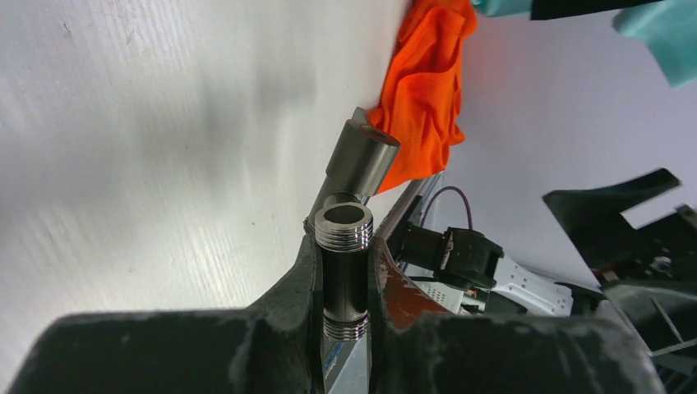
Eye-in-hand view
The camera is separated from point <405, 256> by 0.558 m.
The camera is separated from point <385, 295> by 0.084 m.
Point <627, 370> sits 0.031 m from the camera.
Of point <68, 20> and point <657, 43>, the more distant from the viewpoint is point <657, 43>.
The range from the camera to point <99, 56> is 0.121 m.
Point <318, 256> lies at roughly 0.115 m from the camera.
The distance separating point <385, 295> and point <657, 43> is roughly 0.515 m.
